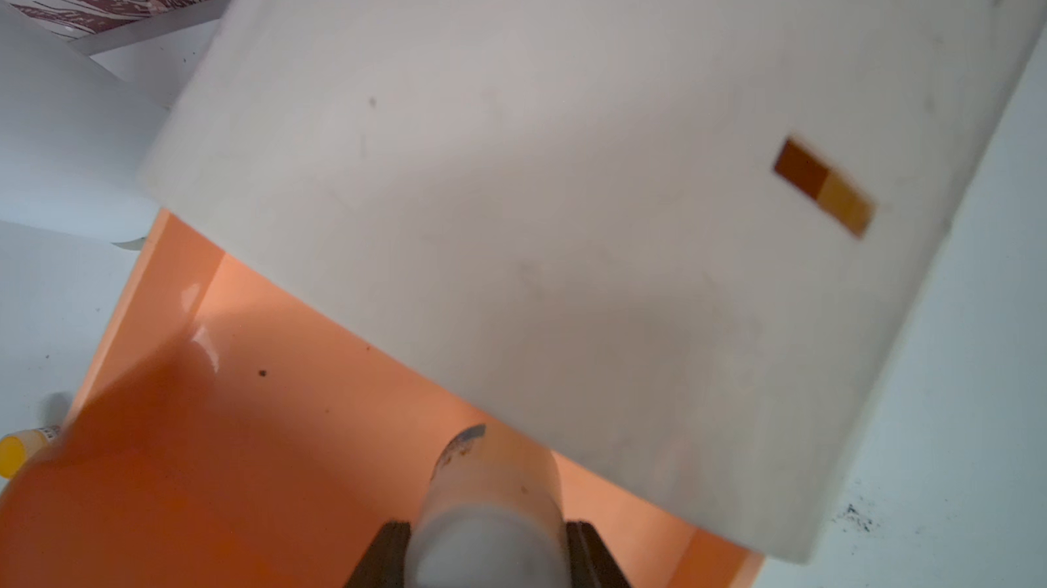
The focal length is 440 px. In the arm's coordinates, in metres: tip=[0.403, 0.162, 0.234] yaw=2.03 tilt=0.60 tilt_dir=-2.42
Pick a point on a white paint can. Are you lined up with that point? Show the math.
White paint can: pixel (485, 584)
Spot straight below the gripper: (486, 544)
Error right in the image ≈ 0.002 m
Error up in the image ≈ 0.000 m
Image right, in the arm's axes = (cos(yaw), sin(yaw)) = (cos(2.03), sin(2.03)) = (-0.443, 0.896)
Image up, in the arm's axes = (-sin(yaw), cos(yaw)) = (-0.896, -0.443)
Move = error right × image right + error up × image up = 0.002 × (-0.443, 0.896) + 0.000 × (-0.896, -0.443) = (-0.001, 0.002) m
Target = tip + move = (0.403, 0.162) + (-0.001, 0.002) = (0.402, 0.164) m
Distance to move = √((-0.001)² + 0.002²) = 0.002 m
Lined up (within 0.02 m)? 0.002 < 0.02, so yes
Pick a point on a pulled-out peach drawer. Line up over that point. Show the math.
Pulled-out peach drawer: pixel (179, 517)
Spot straight below the gripper: (486, 544)
Error right in the image ≈ -0.111 m
Error up in the image ≈ -0.015 m (as if seen from straight overhead; perspective puts the point's pixel above the landing spot)
Image right, in the arm's axes = (cos(yaw), sin(yaw)) = (cos(2.03), sin(2.03)) = (-0.443, 0.896)
Image up, in the arm's axes = (-sin(yaw), cos(yaw)) = (-0.896, -0.443)
Move = error right × image right + error up × image up = -0.111 × (-0.443, 0.896) + (-0.015) × (-0.896, -0.443) = (0.063, -0.093) m
Target = tip + move = (0.403, 0.162) + (0.063, -0.093) = (0.466, 0.069) m
Distance to move = √(0.063² + (-0.093)²) = 0.112 m
Lined up already (within 0.02 m)? 0.112 ≥ 0.02, so no
